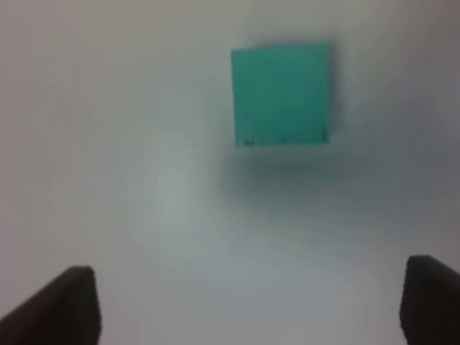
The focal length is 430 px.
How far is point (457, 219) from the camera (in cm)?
21.1
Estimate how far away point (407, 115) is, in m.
0.211
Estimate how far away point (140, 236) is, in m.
0.237
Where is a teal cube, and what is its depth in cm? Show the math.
Location: (282, 95)
Endpoints: (281, 45), (286, 145)
Span in pixels = √((286 − 281)² + (145 − 45)²) = 100 px
Physical span ≈ 4.2 cm
Depth = focal length × physical span / span in pixels = 430 × 4.2 / 100 = 18.1 cm
